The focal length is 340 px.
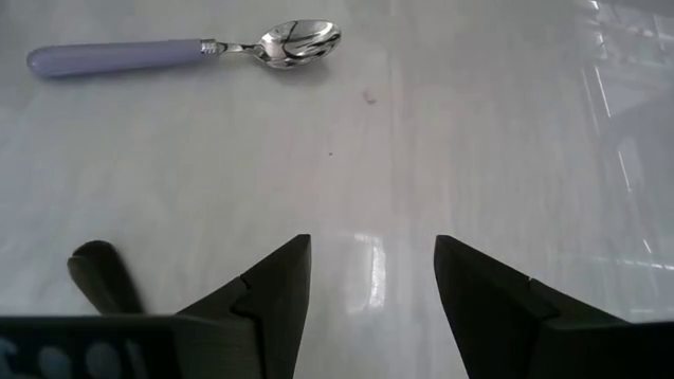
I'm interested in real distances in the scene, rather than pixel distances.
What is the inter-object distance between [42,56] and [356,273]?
0.20 m

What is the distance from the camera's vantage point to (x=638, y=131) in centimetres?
25.8

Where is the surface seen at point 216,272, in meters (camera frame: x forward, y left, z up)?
(0.164, 0.058, -0.040)

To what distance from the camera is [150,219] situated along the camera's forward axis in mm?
166

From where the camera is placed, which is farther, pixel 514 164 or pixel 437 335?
pixel 514 164

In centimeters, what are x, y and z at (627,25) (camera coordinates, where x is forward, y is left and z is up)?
(30.3, -26.3, 14.8)

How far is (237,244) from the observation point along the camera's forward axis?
0.559 ft

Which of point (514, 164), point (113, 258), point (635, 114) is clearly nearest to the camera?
point (113, 258)

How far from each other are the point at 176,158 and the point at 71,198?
50 mm

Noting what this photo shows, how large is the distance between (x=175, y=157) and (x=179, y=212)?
0.03 metres

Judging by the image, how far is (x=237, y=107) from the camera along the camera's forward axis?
0.647ft

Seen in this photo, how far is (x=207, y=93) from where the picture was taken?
197 mm

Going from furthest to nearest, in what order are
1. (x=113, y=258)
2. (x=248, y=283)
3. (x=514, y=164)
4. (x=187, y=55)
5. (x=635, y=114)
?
1. (x=635, y=114)
2. (x=514, y=164)
3. (x=187, y=55)
4. (x=113, y=258)
5. (x=248, y=283)

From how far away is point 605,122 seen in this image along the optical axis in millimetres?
254

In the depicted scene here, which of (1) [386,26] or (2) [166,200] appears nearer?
(2) [166,200]

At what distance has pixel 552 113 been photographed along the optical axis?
0.25 metres

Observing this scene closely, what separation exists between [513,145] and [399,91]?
0.09 metres

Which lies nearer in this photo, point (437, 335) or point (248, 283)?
point (248, 283)

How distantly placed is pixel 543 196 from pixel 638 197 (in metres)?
0.08

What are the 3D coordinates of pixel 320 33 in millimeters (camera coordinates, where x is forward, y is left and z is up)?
(201, 10, 92)

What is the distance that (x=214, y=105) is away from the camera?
19.5 centimetres

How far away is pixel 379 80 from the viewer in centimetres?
22.5

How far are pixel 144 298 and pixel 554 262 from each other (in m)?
0.23
